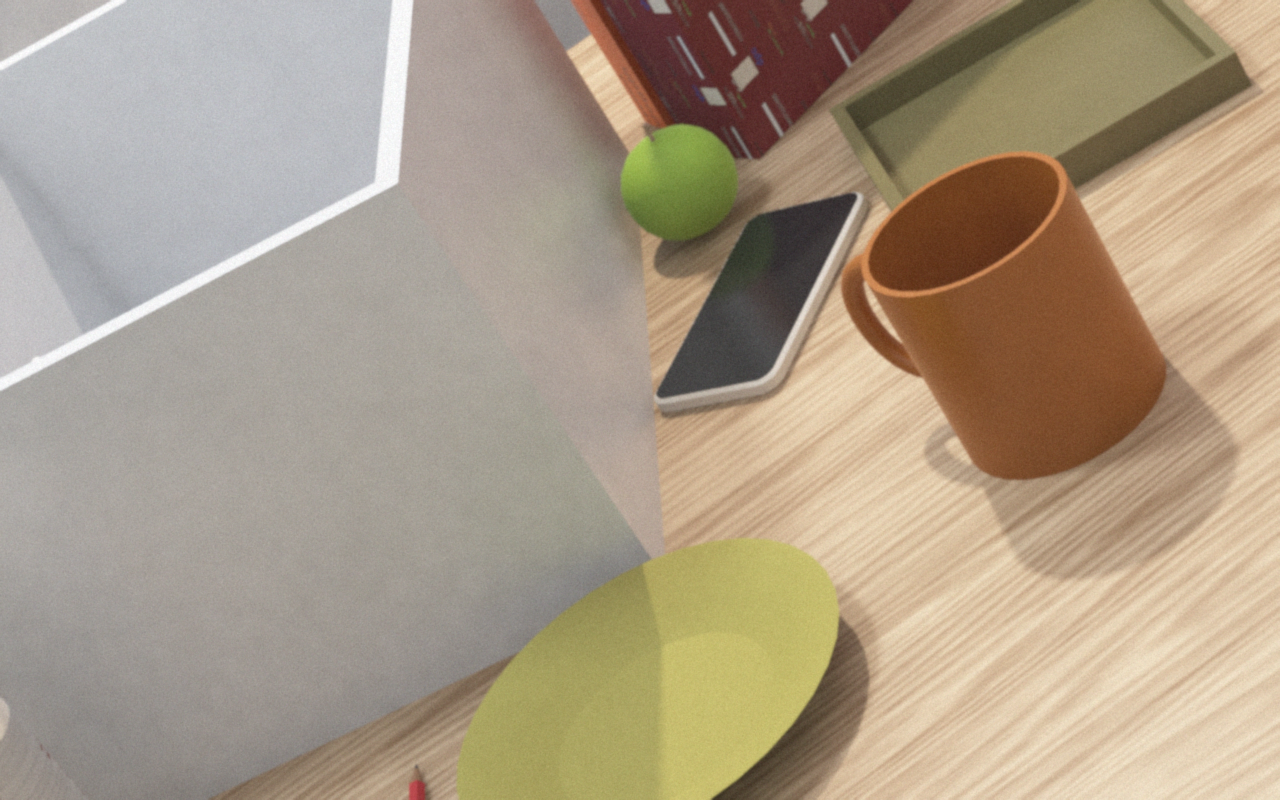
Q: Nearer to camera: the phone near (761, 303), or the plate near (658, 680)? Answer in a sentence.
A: The closer one is the plate.
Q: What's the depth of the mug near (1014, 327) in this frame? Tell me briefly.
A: Somewhere near 3.6 ft.
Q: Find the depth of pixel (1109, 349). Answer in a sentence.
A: The camera is 3.7 ft from pixel (1109, 349).
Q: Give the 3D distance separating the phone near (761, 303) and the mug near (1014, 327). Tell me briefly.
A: Somewhere around 0.9 ft.
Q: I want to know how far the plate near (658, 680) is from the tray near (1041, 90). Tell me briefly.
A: Straight line: 1.3 ft.
